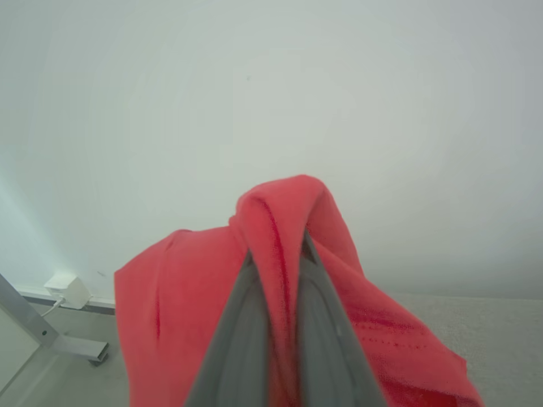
1. Width of the white plug box at pixel 64,286 please. In inches, please. Format: JSON
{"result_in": 4.9}
